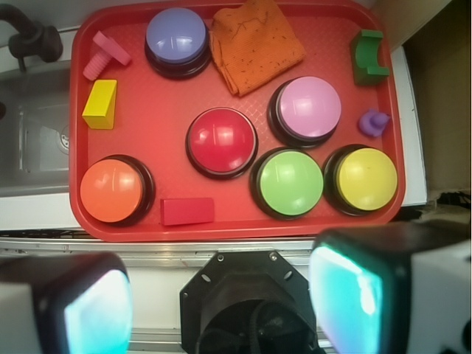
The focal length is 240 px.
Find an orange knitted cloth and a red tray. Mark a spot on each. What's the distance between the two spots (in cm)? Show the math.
Orange knitted cloth: at (254, 43), depth ≈ 28.3 cm
Red tray: at (158, 119), depth ≈ 30.5 cm
Gap in the image plane ≈ 14.6 cm
Depth gap = 30.5 - 28.3 = 2.2 cm
Distance = √(gap in the image plane² + depth gap²) = √(14.6² + 2.2²) = 14.8 cm
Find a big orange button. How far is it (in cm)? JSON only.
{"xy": [113, 190], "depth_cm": 27.3}
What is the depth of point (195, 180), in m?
0.301
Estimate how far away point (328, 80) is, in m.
0.311
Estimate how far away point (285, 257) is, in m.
0.292
